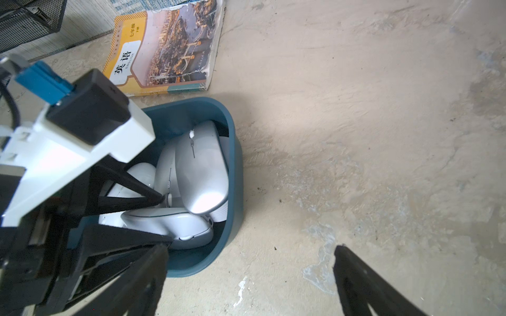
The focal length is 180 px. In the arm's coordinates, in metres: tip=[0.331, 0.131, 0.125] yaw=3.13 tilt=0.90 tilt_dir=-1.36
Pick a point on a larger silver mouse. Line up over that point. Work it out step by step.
Larger silver mouse: at (201, 166)
Spot straight below the gripper: (278, 247)
Gap right in the image: about -0.070 m
Gap up in the image: about 0.073 m
Image right, in the arm's axes = (cos(yaw), sin(yaw)) = (cos(3.13), sin(3.13)) = (-1.000, 0.012)
Image up, in the arm's axes = (-sin(yaw), cos(yaw)) = (-0.012, -1.000)
Move = gap right * image right + gap up * image up = -0.070 * (-1.000, 0.012) + 0.073 * (-0.012, -1.000) = (0.069, -0.074) m
New position = tip + move = (0.331, 0.131) + (0.069, -0.074) = (0.400, 0.057) m
Length of the move = sqrt(0.069^2 + (-0.074)^2) = 0.101 m
Lined up to begin with (within 0.02 m)? 0.101 >= 0.02, so no
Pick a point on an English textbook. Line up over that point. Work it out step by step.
English textbook: at (164, 49)
Spot straight below the gripper: (278, 247)
Gap right in the image: about -0.191 m
Gap up in the image: about 0.310 m
Image right, in the arm's axes = (cos(yaw), sin(yaw)) = (cos(3.13), sin(3.13)) = (-1.000, 0.012)
Image up, in the arm's axes = (-sin(yaw), cos(yaw)) = (-0.012, -1.000)
Move = gap right * image right + gap up * image up = -0.191 * (-1.000, 0.012) + 0.310 * (-0.012, -1.000) = (0.187, -0.312) m
New position = tip + move = (0.331, 0.131) + (0.187, -0.312) = (0.518, -0.181) m
Length of the move = sqrt(0.187^2 + (-0.312)^2) = 0.364 m
Lined up to begin with (within 0.02 m)? 0.364 >= 0.02, so no
